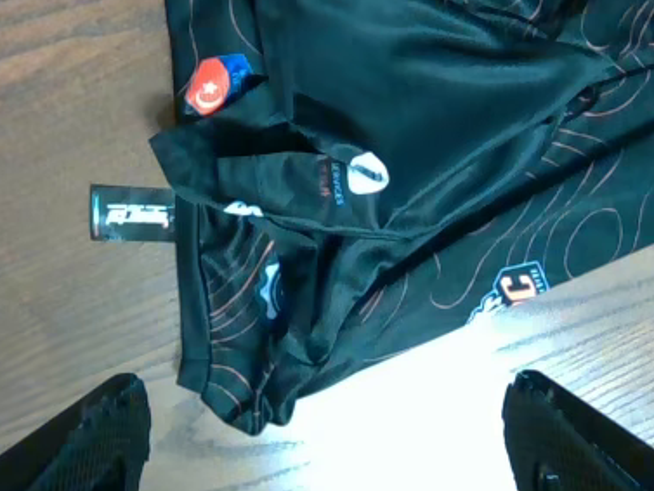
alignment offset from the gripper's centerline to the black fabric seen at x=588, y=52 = 139 millimetres right, 12 millimetres up.
